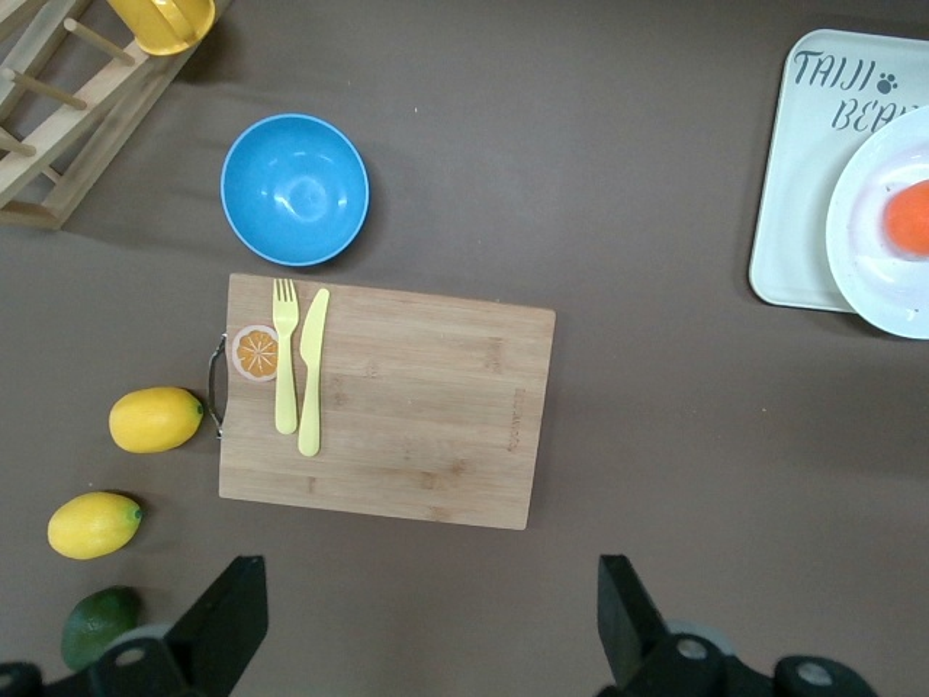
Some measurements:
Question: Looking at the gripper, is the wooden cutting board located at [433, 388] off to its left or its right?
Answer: The answer is left.

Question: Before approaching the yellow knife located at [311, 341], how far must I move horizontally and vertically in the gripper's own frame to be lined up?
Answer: You'd move 149 mm to the left and 40 mm up.

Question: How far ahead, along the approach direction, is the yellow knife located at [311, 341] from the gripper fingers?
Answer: 405 mm more.

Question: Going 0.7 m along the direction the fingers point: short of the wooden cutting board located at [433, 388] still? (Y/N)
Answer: N.

